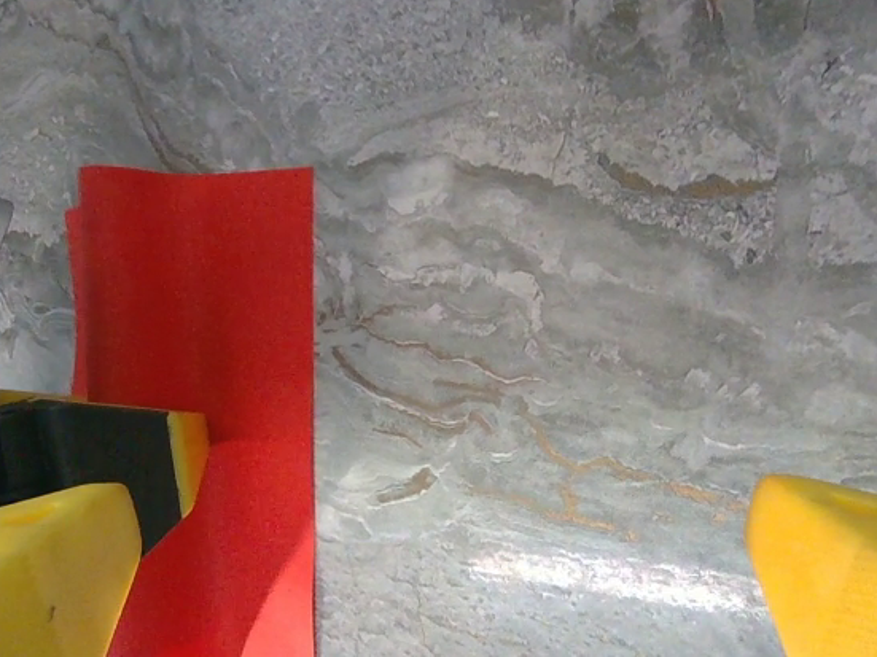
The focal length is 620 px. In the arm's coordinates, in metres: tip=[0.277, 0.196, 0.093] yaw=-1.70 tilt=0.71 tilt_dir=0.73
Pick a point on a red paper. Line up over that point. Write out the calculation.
Red paper: at (191, 266)
Spot straight below the gripper: (609, 412)
Gap right in the picture ~ -0.159 m
Gap up in the picture ~ 0.042 m
Picture right, in the arm's axes = (cos(yaw), sin(yaw)) = (cos(-1.70), sin(-1.70)) = (-0.129, -0.992)
Picture up, in the arm's axes = (-sin(yaw), cos(yaw)) = (0.992, -0.129)
Move = gap right * picture right + gap up * picture up = -0.159 * (-0.129, -0.992) + 0.042 * (0.992, -0.129) = (0.062, 0.152) m
New position = tip + move = (0.277, 0.196) + (0.062, 0.152) = (0.339, 0.348) m
Length of the move = sqrt(0.062**2 + 0.152**2) = 0.164 m
Lined up already (within 0.02 m)? 0.164 >= 0.02, so no
